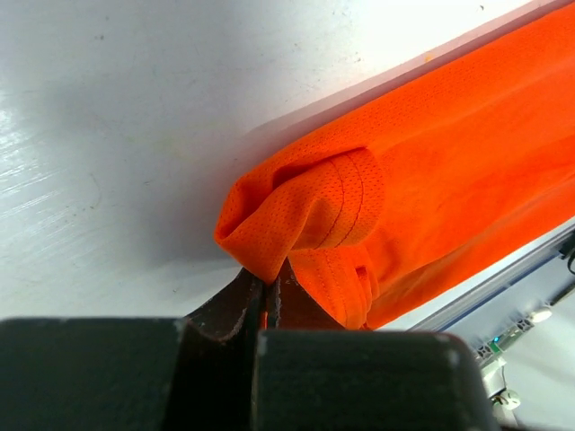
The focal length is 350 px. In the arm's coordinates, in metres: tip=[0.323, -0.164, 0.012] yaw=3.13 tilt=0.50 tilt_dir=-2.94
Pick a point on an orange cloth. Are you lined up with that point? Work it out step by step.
Orange cloth: at (410, 193)
Going straight down, the gripper lands at: (268, 253)
Offset right in the picture ≈ 0.070 m
Offset up in the picture ≈ 0.012 m
Picture right, in the arm's axes = (cos(yaw), sin(yaw)) = (cos(3.13), sin(3.13)) = (-1.000, 0.012)
Picture up, in the arm's axes = (-sin(yaw), cos(yaw)) = (-0.012, -1.000)
Move = offset right · picture right + offset up · picture up = 0.070 · (-1.000, 0.012) + 0.012 · (-0.012, -1.000) = (-0.070, -0.011) m
Goal = tip + move = (0.323, -0.164) + (-0.070, -0.011) = (0.253, -0.175) m
Distance to move = √((-0.070)² + (-0.011)²) = 0.071 m
Lined up (within 0.02 m)? 0.071 ≥ 0.02, so no
